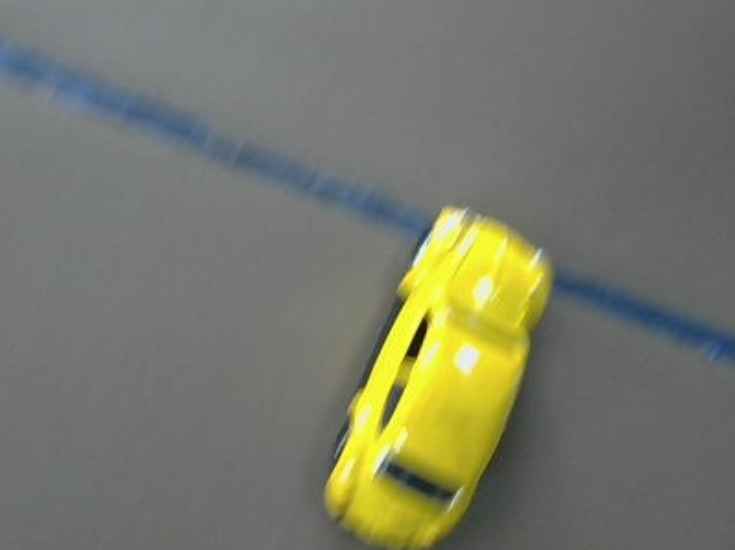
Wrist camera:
width of the car at (442, 381)?

1.9 in

How long is the car at (442, 381) in actual size?

4.5 in

